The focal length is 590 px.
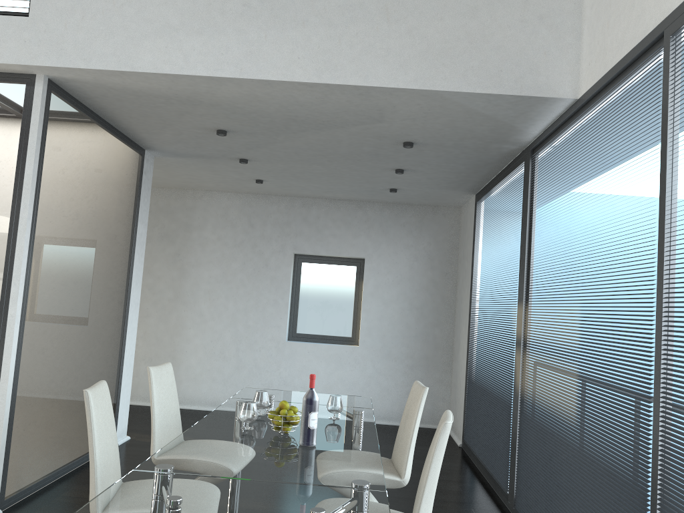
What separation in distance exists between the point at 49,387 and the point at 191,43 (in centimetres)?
250

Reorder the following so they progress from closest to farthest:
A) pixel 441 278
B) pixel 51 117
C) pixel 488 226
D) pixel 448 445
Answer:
pixel 51 117 < pixel 488 226 < pixel 448 445 < pixel 441 278

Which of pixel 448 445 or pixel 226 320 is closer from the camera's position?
pixel 448 445

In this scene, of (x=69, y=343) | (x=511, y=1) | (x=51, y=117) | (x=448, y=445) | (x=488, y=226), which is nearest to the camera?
(x=511, y=1)

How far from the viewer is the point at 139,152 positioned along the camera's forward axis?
5390 millimetres

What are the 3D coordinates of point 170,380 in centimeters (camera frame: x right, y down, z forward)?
(-105, 76, 361)

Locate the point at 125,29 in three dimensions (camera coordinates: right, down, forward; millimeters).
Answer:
(-1311, -1375, 3582)

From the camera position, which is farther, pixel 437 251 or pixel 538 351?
pixel 437 251

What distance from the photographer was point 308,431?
271 cm

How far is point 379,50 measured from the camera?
3.53m

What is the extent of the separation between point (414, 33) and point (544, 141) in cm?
129

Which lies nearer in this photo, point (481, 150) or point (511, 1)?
point (511, 1)

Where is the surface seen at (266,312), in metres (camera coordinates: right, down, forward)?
(-0.94, 0.69, 7.31)

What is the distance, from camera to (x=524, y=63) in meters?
3.51

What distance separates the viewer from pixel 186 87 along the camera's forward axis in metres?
3.78

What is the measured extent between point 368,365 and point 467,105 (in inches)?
166

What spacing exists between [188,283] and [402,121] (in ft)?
13.7

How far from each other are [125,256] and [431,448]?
3727 mm

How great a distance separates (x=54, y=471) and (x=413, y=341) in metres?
4.23

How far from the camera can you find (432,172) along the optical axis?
559 centimetres

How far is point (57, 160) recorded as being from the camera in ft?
13.0

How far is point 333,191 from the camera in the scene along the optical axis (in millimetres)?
6876

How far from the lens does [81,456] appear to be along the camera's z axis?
4639 millimetres
